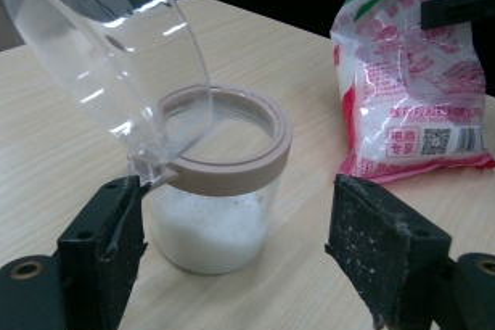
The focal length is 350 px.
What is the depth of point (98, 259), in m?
0.070
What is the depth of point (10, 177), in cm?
27.2
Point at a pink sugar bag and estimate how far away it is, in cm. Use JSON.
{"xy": [410, 73], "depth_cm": 29.8}
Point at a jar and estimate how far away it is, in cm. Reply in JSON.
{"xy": [206, 226], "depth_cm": 18.8}
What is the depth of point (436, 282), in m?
0.069
